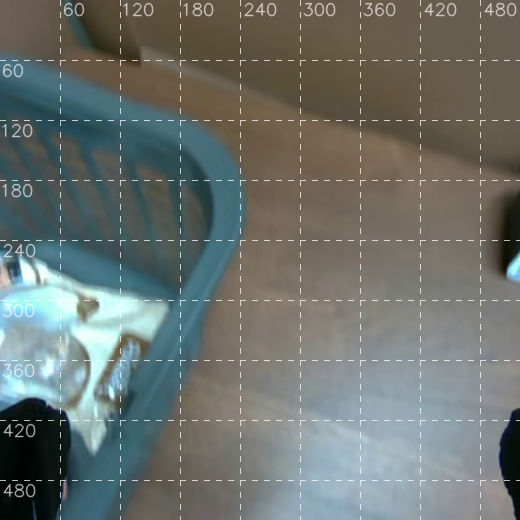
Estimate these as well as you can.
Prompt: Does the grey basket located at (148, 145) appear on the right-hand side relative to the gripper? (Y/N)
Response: N

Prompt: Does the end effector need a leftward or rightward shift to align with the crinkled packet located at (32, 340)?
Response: left

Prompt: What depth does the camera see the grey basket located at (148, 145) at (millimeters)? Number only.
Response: 291

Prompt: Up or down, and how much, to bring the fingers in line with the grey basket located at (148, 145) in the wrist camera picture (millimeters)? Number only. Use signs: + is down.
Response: -9

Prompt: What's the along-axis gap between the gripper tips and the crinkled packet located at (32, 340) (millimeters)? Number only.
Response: 299

